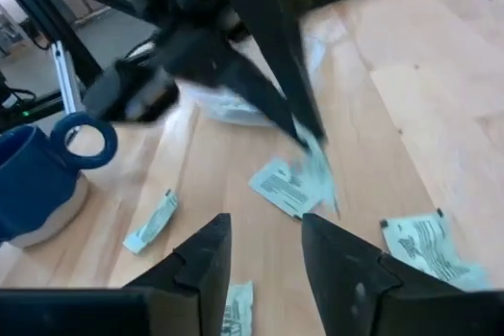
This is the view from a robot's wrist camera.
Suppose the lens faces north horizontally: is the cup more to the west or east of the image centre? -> west
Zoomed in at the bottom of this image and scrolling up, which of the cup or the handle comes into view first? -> the cup
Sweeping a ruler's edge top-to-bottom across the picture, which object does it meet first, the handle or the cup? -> the handle
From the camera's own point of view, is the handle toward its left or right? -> left
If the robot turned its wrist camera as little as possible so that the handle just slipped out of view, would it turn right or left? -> right
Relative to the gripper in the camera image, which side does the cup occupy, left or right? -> left
